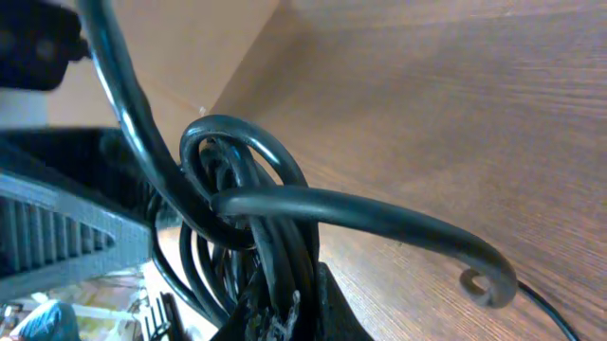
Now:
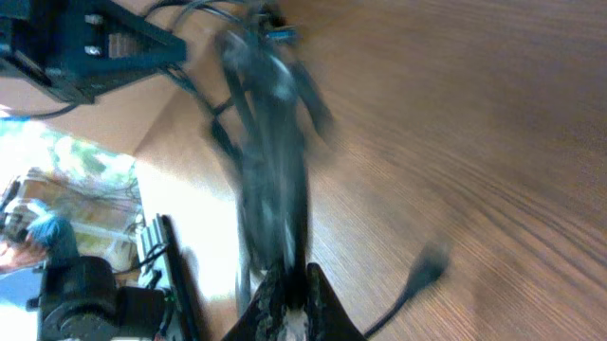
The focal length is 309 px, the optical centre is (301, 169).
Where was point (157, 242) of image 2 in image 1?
[161, 322]
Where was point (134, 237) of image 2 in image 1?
[138, 315]
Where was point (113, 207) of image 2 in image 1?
[116, 285]
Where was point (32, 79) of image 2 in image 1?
moved
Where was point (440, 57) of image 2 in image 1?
[406, 125]
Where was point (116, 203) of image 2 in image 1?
[119, 280]
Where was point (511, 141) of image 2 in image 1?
[476, 199]
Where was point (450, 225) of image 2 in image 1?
[434, 284]
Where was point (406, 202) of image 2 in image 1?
[392, 263]
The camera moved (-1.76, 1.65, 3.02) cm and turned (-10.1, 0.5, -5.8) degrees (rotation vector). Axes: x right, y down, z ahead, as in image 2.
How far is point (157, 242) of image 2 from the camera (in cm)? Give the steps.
Match in image 1: (161, 322)
Lens distortion: small
With the camera's turn undone = (161, 322) rotated by (10.1, -0.5, 5.8) degrees = (155, 246)
Disparity in y = 246 - 242 = 4 px, too small to triangulate
Depth by eye ~ 51.2 cm
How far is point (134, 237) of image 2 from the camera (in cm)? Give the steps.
Match in image 1: (138, 315)
Lens distortion: small
With the camera's turn undone = (138, 315) rotated by (10.1, -0.5, 5.8) degrees = (134, 238)
Disparity in y = 238 - 237 = 1 px, too small to triangulate
Depth by eye ~ 260.3 cm
